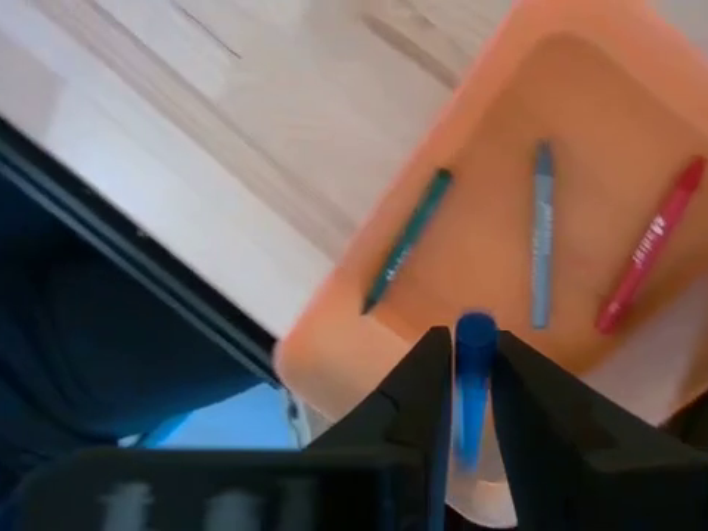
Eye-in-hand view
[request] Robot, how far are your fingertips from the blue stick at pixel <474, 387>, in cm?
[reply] About 1.1 cm straight-line.
